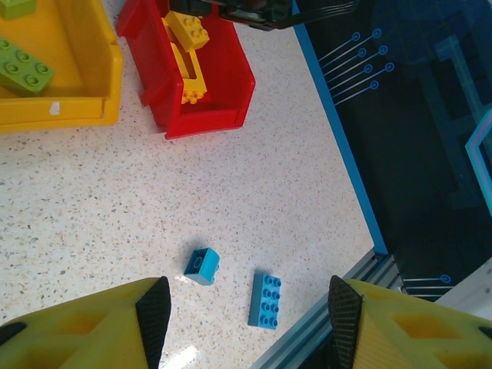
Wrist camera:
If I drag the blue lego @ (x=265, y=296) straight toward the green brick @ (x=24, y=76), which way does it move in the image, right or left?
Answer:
left
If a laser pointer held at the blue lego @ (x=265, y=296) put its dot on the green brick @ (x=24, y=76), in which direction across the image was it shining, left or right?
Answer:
left
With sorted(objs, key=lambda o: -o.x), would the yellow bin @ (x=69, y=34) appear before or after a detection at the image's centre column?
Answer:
after
